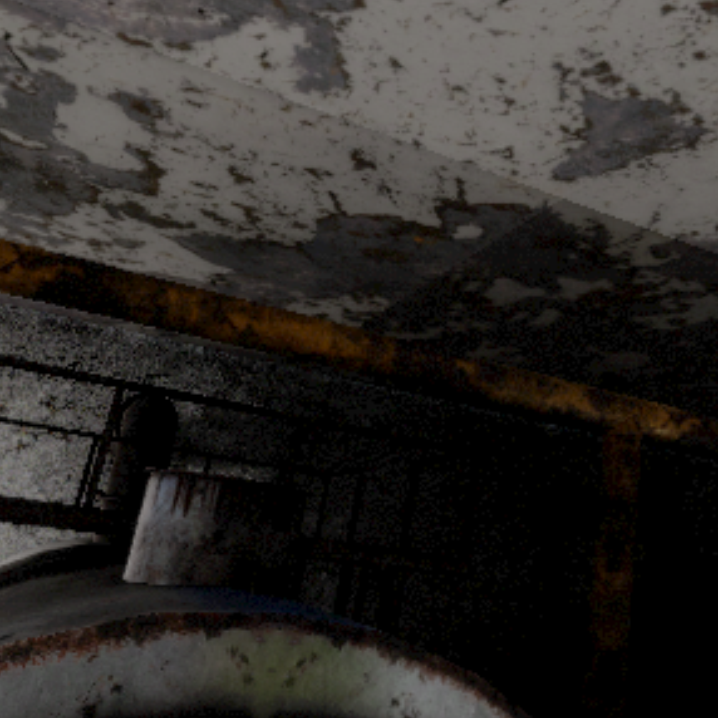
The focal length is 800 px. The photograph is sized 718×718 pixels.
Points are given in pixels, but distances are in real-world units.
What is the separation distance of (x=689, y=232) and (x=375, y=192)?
2750mm

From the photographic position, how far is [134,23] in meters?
5.25

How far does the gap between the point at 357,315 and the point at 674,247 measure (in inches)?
193

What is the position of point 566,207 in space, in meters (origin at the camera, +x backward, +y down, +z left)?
(-6.51, -1.30, -1.77)

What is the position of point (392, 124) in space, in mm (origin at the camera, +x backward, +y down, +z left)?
(-5780, -1730, -279)

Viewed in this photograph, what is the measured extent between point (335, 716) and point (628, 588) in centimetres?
98

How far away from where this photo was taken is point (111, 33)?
543cm

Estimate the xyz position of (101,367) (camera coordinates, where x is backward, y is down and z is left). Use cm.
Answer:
(-1389, 5, 394)

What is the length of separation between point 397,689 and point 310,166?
4902mm

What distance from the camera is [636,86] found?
468 cm

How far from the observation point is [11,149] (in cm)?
762

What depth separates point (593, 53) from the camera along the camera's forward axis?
4.47 meters

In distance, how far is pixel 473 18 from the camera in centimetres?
442

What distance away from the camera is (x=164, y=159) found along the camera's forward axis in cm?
718

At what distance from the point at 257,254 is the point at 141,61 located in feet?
11.9

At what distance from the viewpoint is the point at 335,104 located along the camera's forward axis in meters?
5.68

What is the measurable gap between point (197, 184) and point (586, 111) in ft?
12.6

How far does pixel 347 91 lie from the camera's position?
5.48 metres
